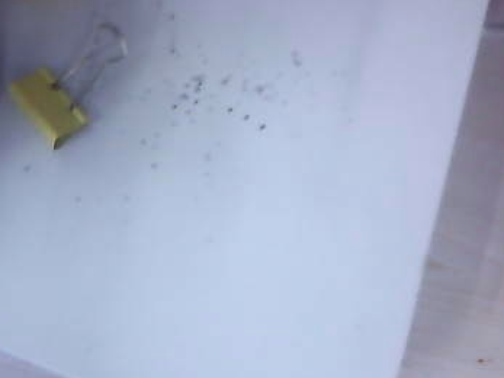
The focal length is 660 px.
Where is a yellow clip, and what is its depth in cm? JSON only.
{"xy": [37, 92], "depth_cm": 23.5}
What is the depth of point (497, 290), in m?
0.302
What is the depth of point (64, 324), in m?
0.237
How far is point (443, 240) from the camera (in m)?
0.302
